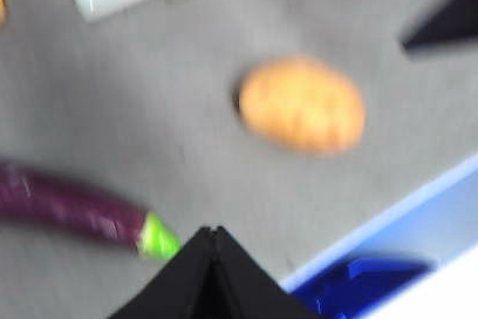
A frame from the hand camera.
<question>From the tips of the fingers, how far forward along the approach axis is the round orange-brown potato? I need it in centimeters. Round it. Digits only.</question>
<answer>27</answer>
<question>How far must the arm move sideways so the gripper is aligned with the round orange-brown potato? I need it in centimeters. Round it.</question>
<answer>6 right</answer>
